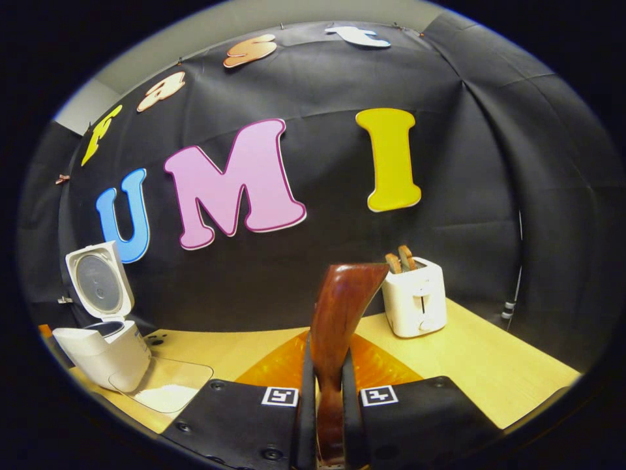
[INFO] point column 336, row 255 depth value: 528 millimeters
[INFO] point column 194, row 121 distance from viewpoint: 457 millimeters
[INFO] point column 194, row 121–point column 336, row 255 distance: 606 millimeters
